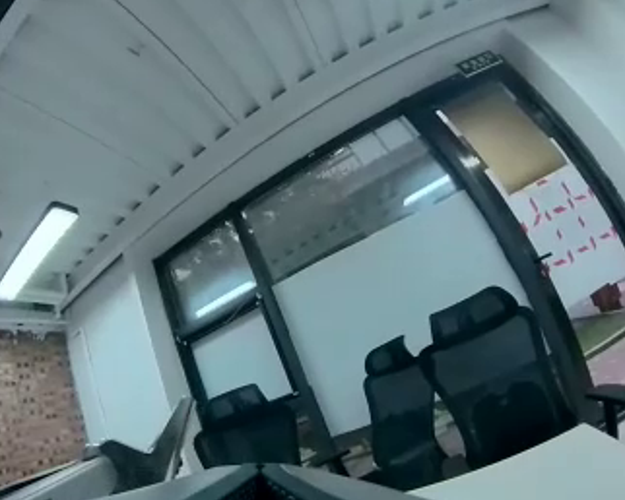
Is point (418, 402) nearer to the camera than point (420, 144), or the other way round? point (418, 402)
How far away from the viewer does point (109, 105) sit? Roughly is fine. 153cm
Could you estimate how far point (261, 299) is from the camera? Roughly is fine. 212cm
